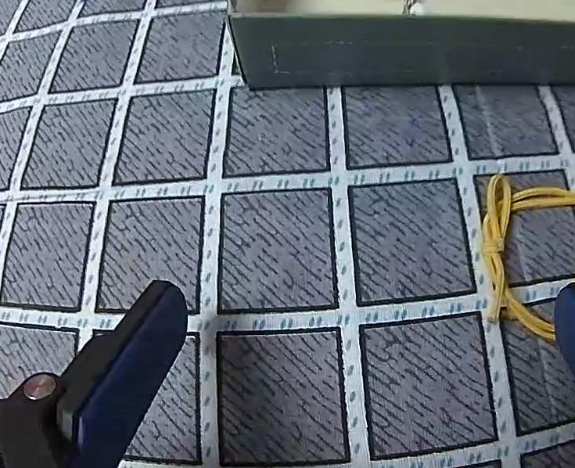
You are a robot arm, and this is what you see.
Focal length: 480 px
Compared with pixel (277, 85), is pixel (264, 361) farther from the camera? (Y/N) N.
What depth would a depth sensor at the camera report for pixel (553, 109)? About 14.9 cm.
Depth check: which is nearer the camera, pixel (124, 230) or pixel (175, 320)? Pixel (175, 320).
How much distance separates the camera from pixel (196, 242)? About 14.5 cm.
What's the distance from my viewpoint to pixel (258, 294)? About 13.8 cm.
